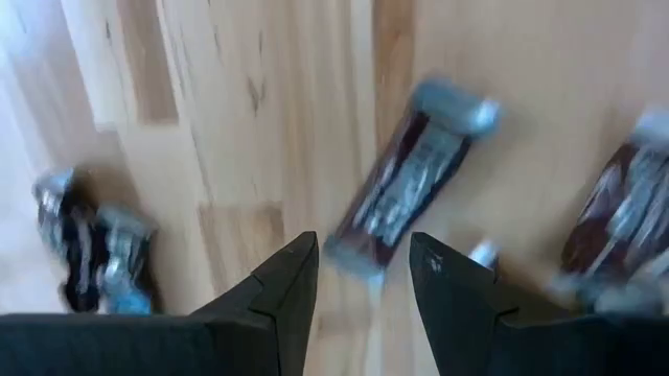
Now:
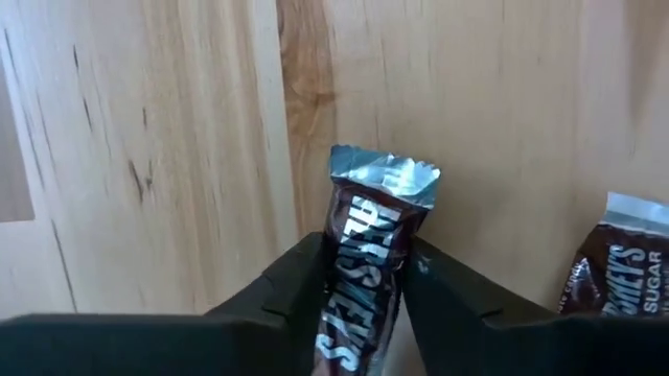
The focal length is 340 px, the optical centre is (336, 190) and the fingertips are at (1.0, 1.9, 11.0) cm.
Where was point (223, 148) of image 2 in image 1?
[320, 72]
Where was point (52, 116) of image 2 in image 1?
[190, 38]
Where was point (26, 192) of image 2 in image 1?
[172, 99]
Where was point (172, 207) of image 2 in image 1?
[279, 116]
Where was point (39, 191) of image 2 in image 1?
[181, 100]
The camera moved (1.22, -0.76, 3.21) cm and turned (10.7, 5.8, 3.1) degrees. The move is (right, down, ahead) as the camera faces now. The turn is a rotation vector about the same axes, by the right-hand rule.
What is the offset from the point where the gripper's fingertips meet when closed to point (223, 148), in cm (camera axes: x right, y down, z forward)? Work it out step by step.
Match in image 1: (320, 72)
Lens distortion: small
Corrected for the turn = (320, 72) rotated by (-10.7, -5.8, -3.1) degrees = (282, 141)
Disparity in x = 282 - 223 = 59 px
Pixels from centre = 282 - 336 = -54 px
Depth = (focal length * move right - pixels from centre * move ahead) / disparity = (340 * 1.22 - (-54) * 3.21) / 59 = (414.8 - (-173.34)) / 59 = 588.14 / 59 = 10.0 cm
Right of the camera = (x - centre x) * depth / focal length = (223 - 336) * 10.0 / 340 = -3.3 cm
Down from the camera = (y - centre y) * depth / focal length = (148 - 190) * 10.0 / 340 = -1.2 cm
From the fingertips = (right, down, depth) - fingertips = (-3.3, -1.2, 10.0) - (1.0, 1.9, 11.0) = (-4.3, -3.1, -1.0) cm
Would closing now pinch that exact spot? no
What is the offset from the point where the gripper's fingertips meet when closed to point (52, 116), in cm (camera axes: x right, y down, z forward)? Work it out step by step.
Match in image 1: (190, 38)
Lens distortion: small
Corrected for the turn = (190, 38) rotated by (-10.7, -5.8, -3.1) degrees = (151, 112)
Disparity in x = 151 - 52 = 99 px
Pixels from centre = 151 - 336 = -185 px
Depth = (focal length * move right - pixels from centre * move ahead) / disparity = (340 * 1.22 - (-185) * 3.21) / 99 = (414.8 - (-593.85)) / 99 = 1008.65 / 99 = 10.2 cm
Right of the camera ~ -8.7 cm
Down from the camera ~ -2.3 cm
From the fingertips = (right, down, depth) - fingertips = (-8.7, -2.3, 10.2) - (1.0, 1.9, 11.0) = (-9.7, -4.2, -0.8) cm
Would closing now pinch that exact spot? no
